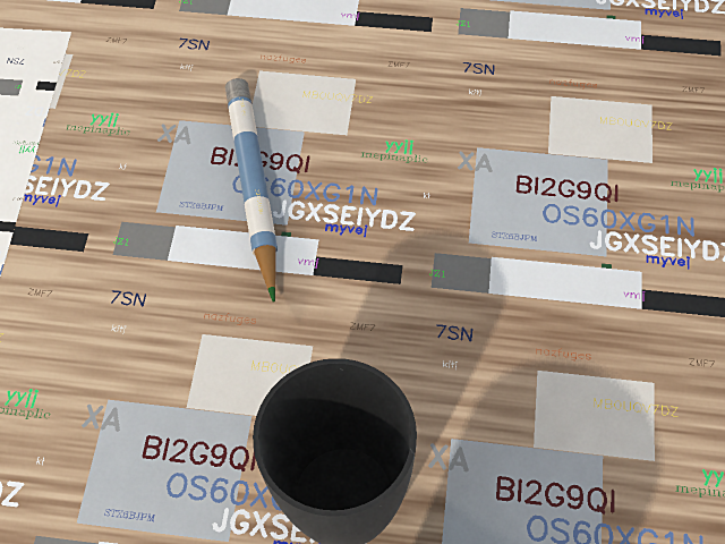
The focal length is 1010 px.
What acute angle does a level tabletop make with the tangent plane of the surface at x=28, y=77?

0°

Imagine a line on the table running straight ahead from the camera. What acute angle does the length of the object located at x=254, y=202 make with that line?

9°

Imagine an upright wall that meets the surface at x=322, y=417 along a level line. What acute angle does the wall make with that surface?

6°

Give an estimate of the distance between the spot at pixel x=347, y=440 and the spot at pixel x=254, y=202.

14 centimetres

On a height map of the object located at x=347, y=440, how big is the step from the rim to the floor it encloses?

9 centimetres

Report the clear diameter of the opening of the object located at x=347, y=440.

6 centimetres

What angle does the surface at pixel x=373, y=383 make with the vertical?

1°

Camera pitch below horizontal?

62°

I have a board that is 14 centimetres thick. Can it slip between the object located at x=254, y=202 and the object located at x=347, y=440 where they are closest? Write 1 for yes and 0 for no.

0

